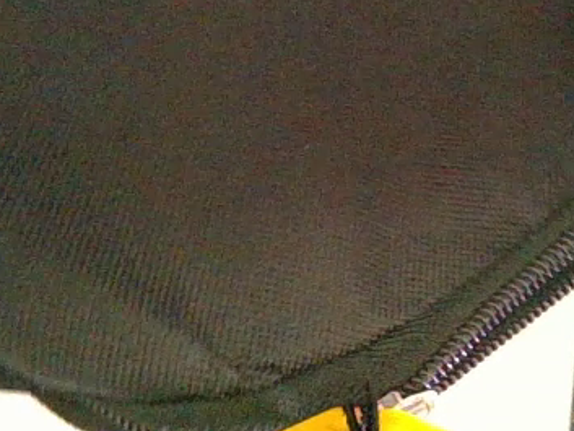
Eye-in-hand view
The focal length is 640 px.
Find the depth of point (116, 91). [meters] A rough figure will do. 0.15
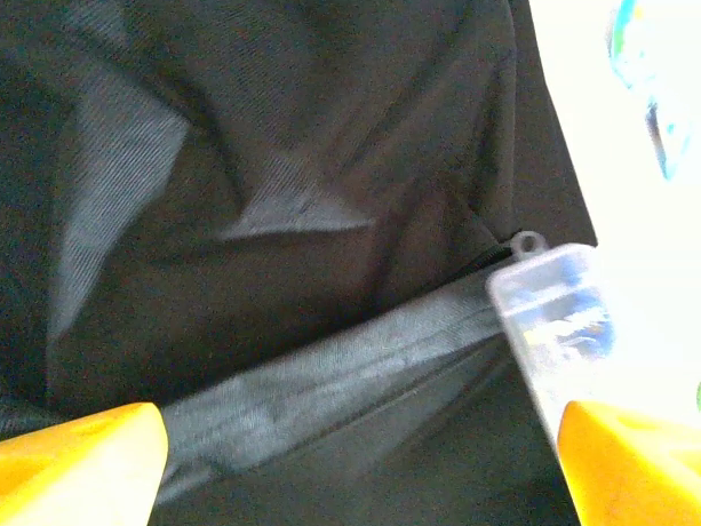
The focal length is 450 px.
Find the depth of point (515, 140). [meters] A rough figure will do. 0.22
